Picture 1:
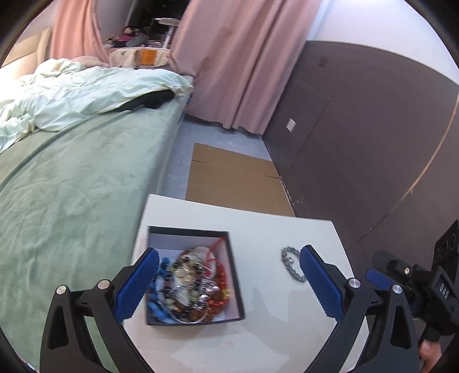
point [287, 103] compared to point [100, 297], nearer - Point [100, 297]
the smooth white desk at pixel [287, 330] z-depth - 0.20 m
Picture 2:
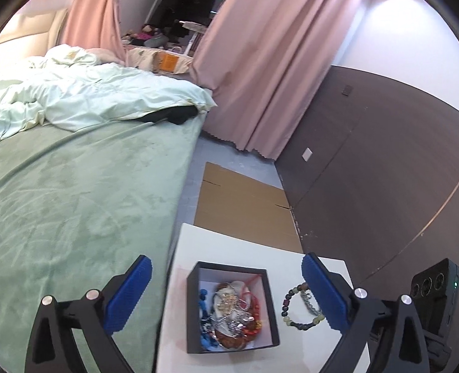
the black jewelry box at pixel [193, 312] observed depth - 0.18 m
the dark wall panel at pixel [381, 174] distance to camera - 0.71 m
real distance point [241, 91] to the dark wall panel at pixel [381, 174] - 1.17 m
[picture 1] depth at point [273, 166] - 1.47 m
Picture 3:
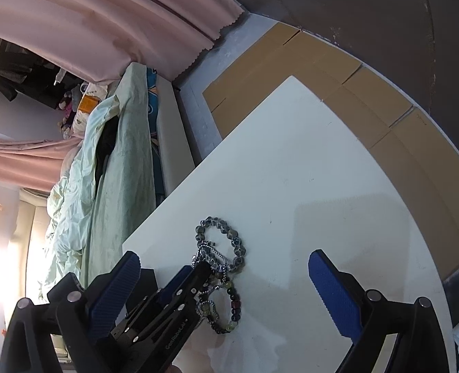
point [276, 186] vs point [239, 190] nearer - Point [276, 186]
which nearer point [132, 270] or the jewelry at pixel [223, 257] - Point [132, 270]
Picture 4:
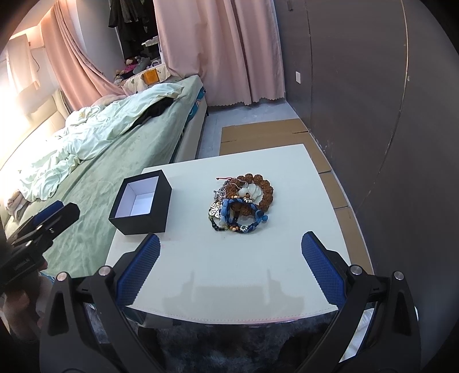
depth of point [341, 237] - 0.23 m
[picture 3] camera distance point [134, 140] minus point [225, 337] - 0.52 m
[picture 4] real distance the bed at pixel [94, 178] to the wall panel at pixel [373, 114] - 1.07 m
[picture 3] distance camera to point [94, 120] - 0.71 m
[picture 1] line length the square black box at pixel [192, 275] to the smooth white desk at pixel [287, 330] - 0.17 m
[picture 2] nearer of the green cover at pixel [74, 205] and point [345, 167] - The green cover at pixel [74, 205]
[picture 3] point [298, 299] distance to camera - 0.15 m
